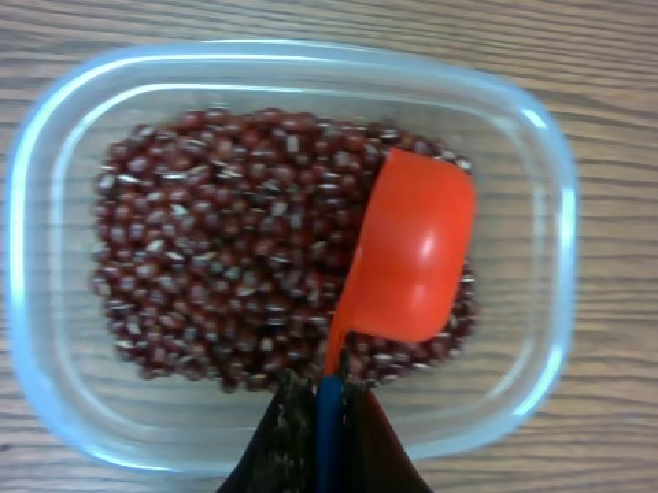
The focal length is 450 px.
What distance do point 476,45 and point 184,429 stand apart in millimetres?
215

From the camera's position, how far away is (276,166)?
14.6 cm

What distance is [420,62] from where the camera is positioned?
0.623 feet

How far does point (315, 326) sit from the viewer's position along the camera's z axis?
14.7 centimetres

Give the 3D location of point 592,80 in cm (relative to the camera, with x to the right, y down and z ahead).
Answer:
(13.0, -8.2, 21.4)

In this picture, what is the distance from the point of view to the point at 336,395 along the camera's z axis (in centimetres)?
8.3

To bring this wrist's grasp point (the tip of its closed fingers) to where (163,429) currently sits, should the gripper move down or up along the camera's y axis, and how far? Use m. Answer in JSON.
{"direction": "down", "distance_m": 0.043}

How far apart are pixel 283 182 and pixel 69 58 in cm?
10.7

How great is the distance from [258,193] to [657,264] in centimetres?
21.4

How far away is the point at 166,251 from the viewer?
0.14 metres

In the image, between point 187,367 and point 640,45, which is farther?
point 640,45

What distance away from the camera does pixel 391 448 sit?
64mm

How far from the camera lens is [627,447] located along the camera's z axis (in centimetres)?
23.4

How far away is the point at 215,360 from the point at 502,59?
18.2 centimetres

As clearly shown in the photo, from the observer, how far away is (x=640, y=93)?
0.22 meters

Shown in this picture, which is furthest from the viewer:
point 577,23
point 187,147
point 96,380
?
point 577,23

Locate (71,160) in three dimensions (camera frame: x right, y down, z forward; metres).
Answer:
(-0.100, -0.033, 0.175)

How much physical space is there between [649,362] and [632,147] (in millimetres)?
114

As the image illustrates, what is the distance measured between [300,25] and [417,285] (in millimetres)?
128

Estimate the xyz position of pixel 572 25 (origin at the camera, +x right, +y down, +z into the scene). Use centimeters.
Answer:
(11.8, -10.7, 21.0)

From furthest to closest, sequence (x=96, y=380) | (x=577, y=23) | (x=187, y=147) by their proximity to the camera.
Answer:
(x=577, y=23)
(x=96, y=380)
(x=187, y=147)

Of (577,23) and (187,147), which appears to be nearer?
(187,147)

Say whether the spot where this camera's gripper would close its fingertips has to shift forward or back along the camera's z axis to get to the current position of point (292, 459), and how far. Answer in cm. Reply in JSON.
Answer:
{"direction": "back", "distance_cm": 3.4}

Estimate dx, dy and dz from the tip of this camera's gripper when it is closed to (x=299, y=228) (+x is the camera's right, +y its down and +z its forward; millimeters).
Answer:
(-12, -40, 51)

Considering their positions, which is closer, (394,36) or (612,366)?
(394,36)

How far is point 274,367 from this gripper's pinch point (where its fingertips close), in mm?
57

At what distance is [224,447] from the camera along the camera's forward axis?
194 mm
